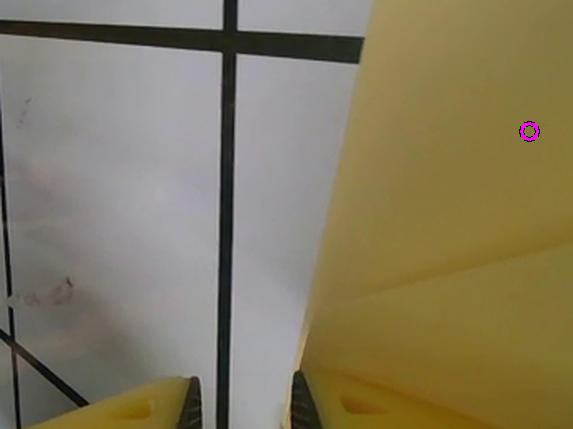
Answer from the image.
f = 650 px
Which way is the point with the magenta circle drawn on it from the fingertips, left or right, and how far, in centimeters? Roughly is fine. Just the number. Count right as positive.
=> 3
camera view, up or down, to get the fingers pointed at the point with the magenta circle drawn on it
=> up
